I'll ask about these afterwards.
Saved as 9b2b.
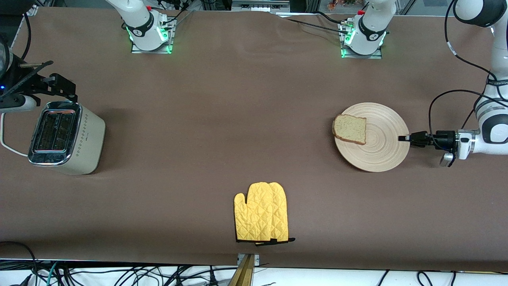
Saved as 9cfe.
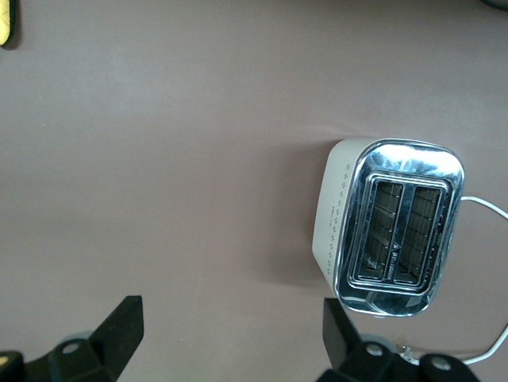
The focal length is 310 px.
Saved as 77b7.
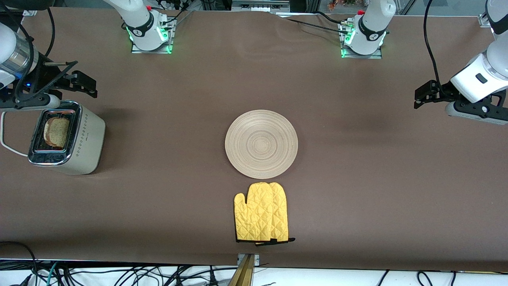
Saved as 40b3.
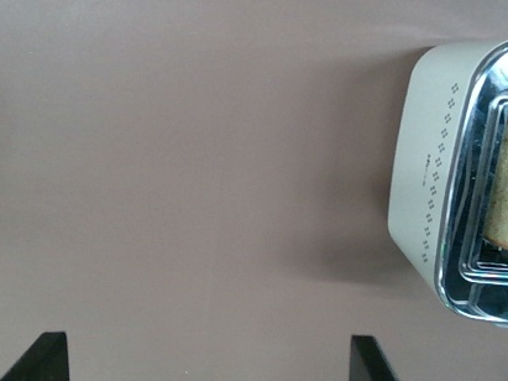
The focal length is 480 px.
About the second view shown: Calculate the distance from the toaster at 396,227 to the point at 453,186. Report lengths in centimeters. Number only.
9.1
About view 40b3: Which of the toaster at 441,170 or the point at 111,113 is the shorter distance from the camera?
toaster at 441,170
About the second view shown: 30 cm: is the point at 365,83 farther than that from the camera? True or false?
True
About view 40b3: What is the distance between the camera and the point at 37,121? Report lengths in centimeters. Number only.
55.9
